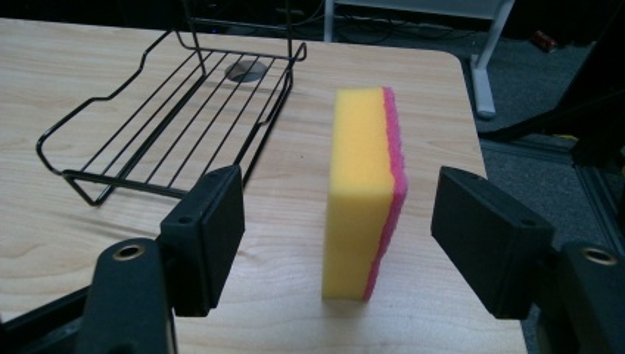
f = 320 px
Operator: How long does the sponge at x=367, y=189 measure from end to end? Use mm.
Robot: It comes to about 121 mm.
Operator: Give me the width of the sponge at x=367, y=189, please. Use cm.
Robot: The sponge at x=367, y=189: about 2.8 cm.
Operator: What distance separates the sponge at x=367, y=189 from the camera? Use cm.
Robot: Estimated at 11.9 cm.
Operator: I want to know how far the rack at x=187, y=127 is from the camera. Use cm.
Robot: About 31.3 cm from the camera.
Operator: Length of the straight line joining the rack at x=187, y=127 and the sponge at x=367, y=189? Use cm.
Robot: Roughly 24.6 cm.
